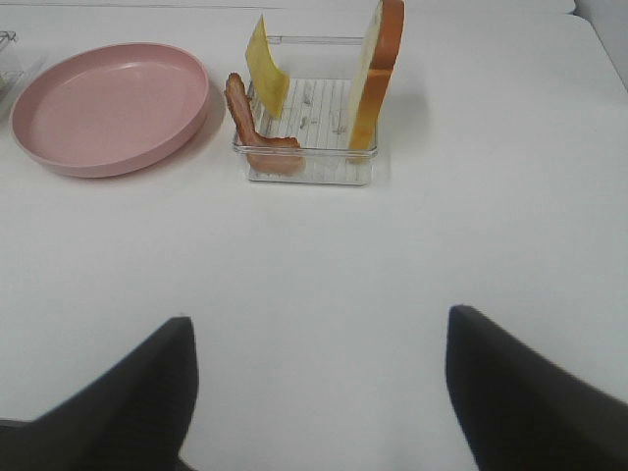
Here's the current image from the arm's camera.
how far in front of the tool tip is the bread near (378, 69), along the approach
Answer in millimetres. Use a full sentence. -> The approach depth from the fingertips to the bread near (378, 69) is about 325 millimetres.
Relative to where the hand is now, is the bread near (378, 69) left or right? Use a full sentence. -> The bread near (378, 69) lies to the gripper's right.
